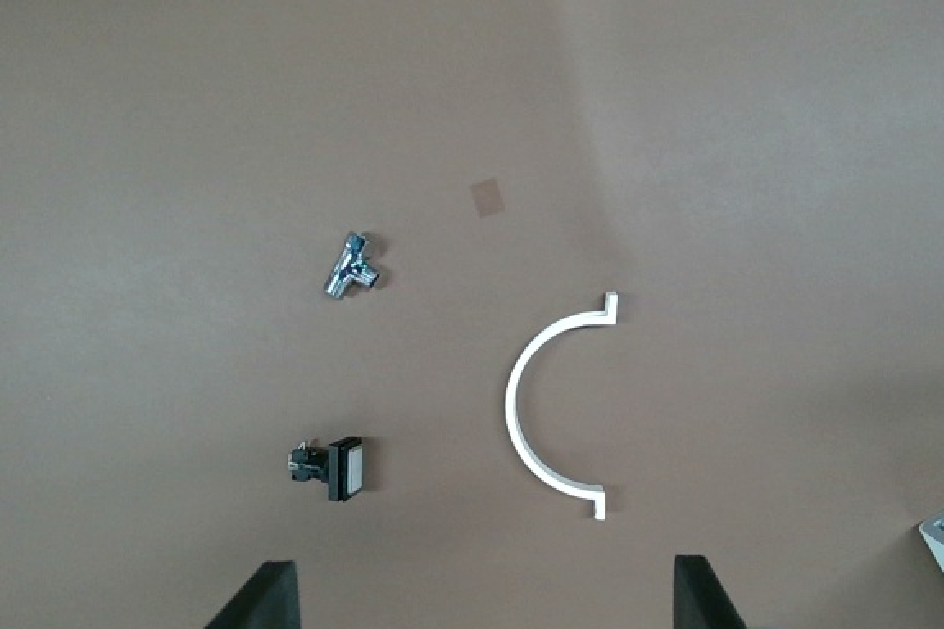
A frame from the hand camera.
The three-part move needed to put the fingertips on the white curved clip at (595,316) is 6.6 cm to the right, 4.1 cm up and 38.3 cm forward.
